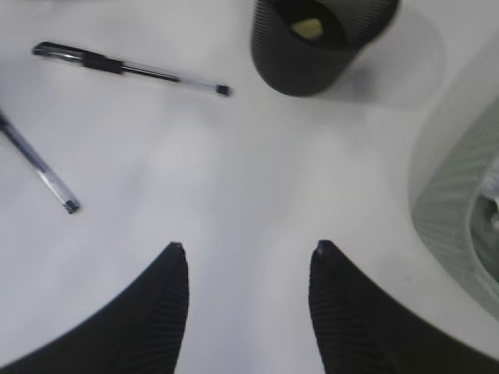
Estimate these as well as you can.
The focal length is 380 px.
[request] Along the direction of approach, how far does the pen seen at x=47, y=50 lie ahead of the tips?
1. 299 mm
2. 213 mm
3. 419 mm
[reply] 2
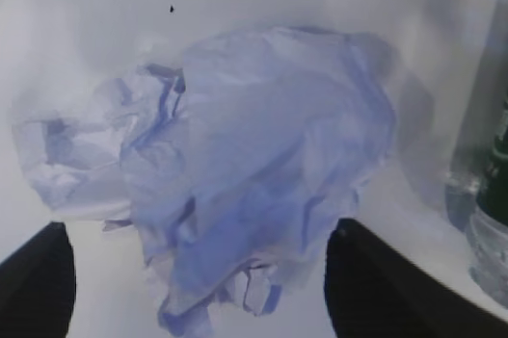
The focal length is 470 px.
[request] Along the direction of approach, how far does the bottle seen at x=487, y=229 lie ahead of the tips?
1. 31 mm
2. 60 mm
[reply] 1
